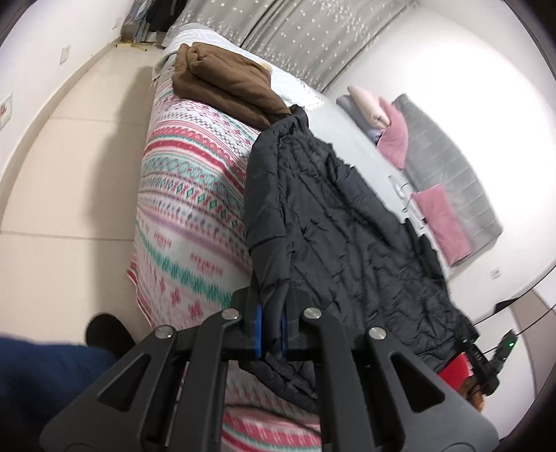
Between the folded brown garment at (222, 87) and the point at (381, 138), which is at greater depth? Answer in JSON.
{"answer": "point at (381, 138)"}
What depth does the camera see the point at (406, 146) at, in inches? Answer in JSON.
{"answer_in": 66.0}
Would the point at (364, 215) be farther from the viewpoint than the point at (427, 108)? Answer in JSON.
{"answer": false}
